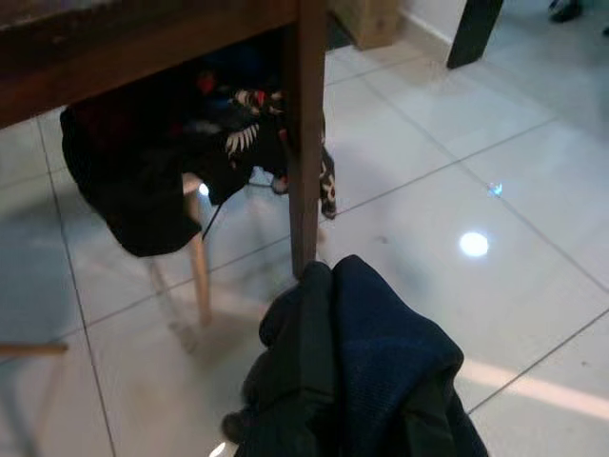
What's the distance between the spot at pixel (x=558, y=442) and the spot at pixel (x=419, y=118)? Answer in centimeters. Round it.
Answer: About 96 cm
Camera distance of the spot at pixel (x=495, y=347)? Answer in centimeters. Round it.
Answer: About 84 cm
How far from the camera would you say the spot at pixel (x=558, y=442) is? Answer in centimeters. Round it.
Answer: About 73 cm
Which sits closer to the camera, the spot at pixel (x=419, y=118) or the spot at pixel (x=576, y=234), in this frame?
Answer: The spot at pixel (x=576, y=234)
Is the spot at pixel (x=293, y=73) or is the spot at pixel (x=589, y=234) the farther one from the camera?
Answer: The spot at pixel (x=589, y=234)
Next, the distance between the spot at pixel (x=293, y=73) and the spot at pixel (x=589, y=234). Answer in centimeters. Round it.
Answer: About 96 cm
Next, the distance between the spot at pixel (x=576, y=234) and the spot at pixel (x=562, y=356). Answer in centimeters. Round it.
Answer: About 36 cm
